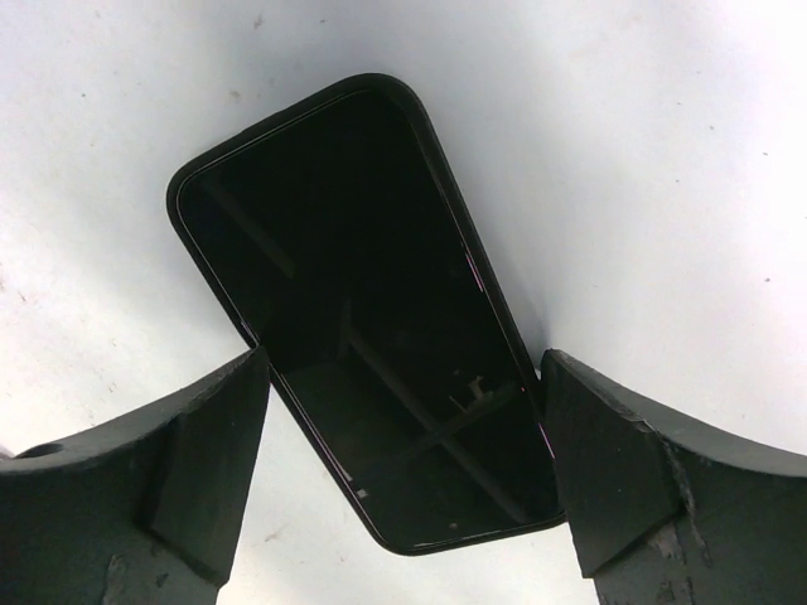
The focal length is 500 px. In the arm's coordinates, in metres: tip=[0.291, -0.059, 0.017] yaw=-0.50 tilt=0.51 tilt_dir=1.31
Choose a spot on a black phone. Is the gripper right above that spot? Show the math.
Black phone: at (323, 223)
Spot straight below the gripper: (405, 359)
Gap right in the image ≈ -0.022 m
Gap up in the image ≈ 0.042 m
Image right, in the arm's axes = (cos(yaw), sin(yaw)) = (cos(-0.50), sin(-0.50)) = (0.878, -0.479)
Image up, in the arm's axes = (-sin(yaw), cos(yaw)) = (0.479, 0.878)
Move = gap right * image right + gap up * image up = -0.022 * (0.878, -0.479) + 0.042 * (0.479, 0.878) = (0.001, 0.047) m
Target = tip + move = (0.291, -0.059) + (0.001, 0.047) = (0.292, -0.012) m
Length of the move = sqrt(0.001^2 + 0.047^2) = 0.047 m
Lined up (within 0.02 m)? 0.047 >= 0.02, so no
